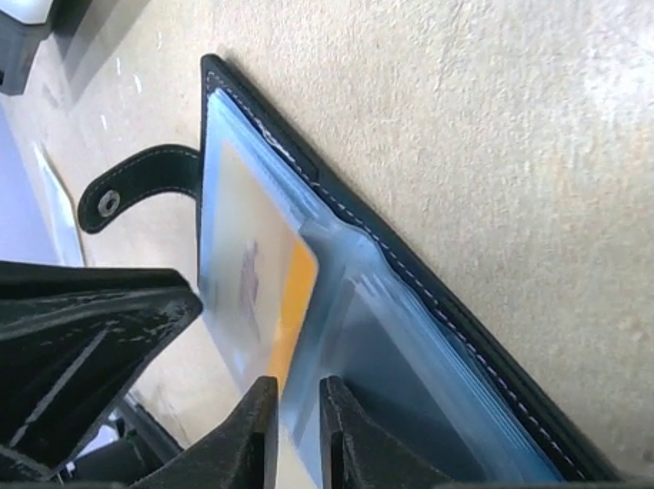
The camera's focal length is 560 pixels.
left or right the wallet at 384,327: right
